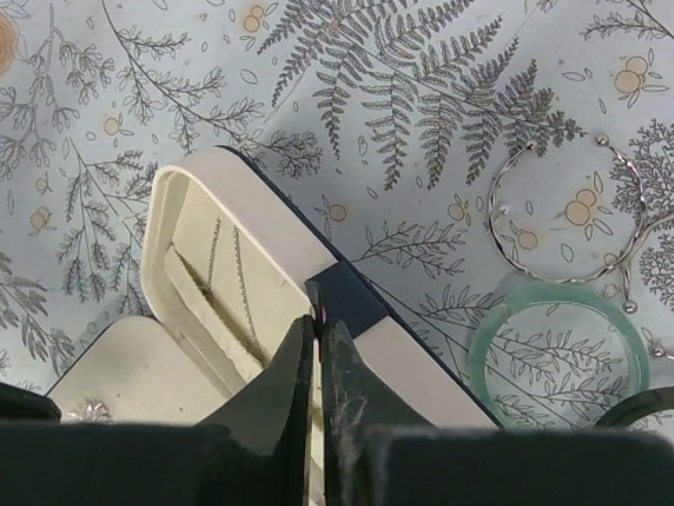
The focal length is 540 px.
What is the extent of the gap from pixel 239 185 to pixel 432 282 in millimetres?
114

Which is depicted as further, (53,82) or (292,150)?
(53,82)

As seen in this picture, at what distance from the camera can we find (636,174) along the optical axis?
0.771 ft

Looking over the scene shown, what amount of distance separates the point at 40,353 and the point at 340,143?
0.671ft

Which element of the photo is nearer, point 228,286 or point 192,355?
point 228,286

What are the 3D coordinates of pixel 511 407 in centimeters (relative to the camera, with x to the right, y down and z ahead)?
(7.9, 7.0, 24.5)

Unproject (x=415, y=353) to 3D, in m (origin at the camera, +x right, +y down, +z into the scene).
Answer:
(0.024, 0.031, 0.165)

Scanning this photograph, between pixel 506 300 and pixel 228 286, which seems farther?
pixel 506 300

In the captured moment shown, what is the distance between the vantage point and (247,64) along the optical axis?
0.273 m

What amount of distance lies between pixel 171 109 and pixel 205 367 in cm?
13.5

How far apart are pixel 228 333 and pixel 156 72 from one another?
14.8cm

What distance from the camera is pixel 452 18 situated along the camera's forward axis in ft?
0.827

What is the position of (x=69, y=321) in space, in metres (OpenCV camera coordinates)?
(-0.148, 0.038, 0.294)

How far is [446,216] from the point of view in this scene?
0.252 meters

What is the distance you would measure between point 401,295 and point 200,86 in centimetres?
14.8

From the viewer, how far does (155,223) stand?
8.25 inches

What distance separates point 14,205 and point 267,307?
0.189 metres

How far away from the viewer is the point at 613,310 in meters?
0.236

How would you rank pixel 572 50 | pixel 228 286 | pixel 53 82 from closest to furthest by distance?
pixel 228 286, pixel 572 50, pixel 53 82

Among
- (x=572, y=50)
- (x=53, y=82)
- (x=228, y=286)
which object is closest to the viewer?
(x=228, y=286)

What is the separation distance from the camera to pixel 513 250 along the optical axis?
9.66 inches

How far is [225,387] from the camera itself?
241mm

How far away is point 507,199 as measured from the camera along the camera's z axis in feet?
0.808
